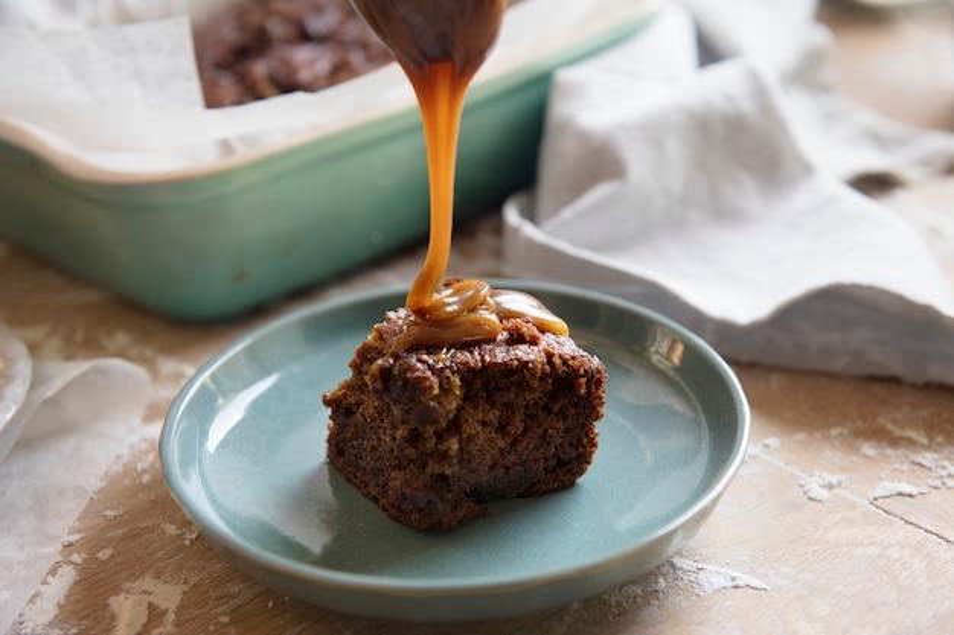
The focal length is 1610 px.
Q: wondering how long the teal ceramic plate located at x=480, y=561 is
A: 17.1 centimeters
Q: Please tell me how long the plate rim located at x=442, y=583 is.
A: 15.2 centimeters
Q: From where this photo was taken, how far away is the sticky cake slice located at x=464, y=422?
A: 46.5 centimeters
